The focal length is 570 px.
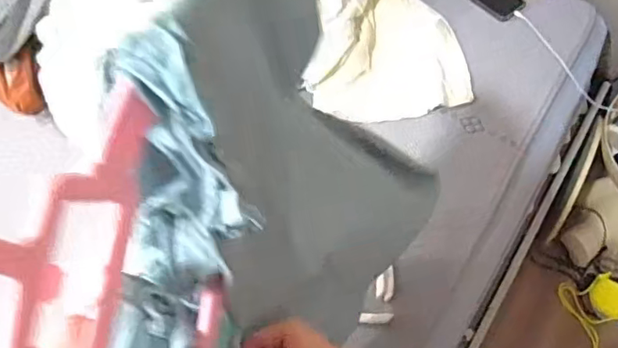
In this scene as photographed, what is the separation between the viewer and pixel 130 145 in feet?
0.704

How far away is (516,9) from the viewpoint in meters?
1.123

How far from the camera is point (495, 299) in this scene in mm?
1107

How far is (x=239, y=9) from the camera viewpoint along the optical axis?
29.4 centimetres

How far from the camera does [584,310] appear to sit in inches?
52.73

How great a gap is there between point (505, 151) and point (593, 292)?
1.995ft

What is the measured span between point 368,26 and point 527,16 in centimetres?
32.4

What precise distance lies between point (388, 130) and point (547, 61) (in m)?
0.344

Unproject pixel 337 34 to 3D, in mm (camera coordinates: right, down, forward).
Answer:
(57, -254, 1056)

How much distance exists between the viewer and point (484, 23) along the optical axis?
44.52 inches

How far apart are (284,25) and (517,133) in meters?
0.767

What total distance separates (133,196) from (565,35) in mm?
1054

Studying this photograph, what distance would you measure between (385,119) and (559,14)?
1.384ft

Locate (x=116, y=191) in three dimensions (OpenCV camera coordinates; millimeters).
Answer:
(-62, 6, 208)

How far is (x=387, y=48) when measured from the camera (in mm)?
1118

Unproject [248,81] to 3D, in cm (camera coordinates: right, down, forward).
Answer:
(-3.1, -5.0, 32.6)

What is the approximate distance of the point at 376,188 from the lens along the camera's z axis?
1.870 ft

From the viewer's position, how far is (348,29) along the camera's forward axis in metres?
1.072
